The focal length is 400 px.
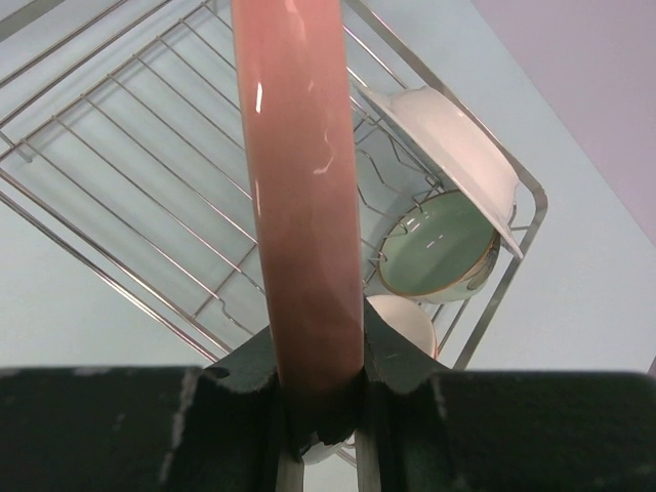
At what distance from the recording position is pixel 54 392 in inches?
1.33

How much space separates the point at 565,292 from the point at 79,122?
1.924 ft

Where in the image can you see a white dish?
(451, 154)

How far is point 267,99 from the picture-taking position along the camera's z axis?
0.064m

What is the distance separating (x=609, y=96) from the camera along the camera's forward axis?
503 mm

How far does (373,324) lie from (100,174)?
0.345m

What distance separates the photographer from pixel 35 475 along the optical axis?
0.098ft

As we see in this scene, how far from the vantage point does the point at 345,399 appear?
8.3 centimetres

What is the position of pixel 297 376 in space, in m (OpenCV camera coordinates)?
(-0.006, 0.026, 0.079)

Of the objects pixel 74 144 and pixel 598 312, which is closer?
pixel 74 144

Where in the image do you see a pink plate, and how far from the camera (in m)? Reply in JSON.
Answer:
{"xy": [298, 205], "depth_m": 0.068}

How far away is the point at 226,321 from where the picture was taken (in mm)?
371

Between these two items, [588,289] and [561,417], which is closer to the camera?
[561,417]

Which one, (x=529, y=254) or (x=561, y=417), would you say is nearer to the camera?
(x=561, y=417)

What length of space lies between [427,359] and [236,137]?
0.372 m

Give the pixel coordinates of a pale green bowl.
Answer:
[436, 247]

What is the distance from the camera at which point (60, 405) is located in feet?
0.108

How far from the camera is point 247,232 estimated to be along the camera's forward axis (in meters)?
0.394

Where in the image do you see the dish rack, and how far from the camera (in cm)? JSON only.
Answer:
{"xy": [124, 154], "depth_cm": 36.9}

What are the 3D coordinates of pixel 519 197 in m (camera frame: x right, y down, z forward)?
(0.245, -0.062, 0.515)

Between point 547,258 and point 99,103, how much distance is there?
54.1cm
